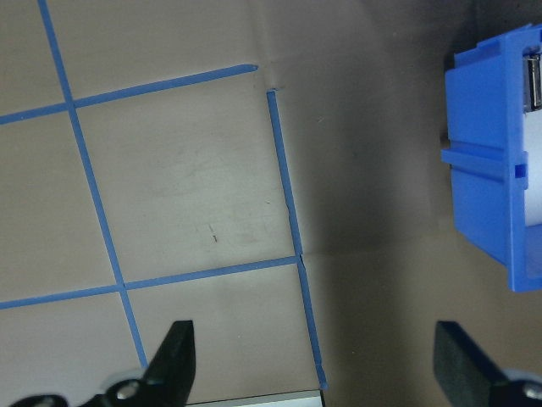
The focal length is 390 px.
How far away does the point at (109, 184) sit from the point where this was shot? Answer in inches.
19.4
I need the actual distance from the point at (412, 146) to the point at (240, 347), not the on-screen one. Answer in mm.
341
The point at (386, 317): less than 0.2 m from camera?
nope
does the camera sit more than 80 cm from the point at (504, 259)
nope
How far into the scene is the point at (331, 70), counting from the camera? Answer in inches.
17.6
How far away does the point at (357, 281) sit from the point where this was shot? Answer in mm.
501
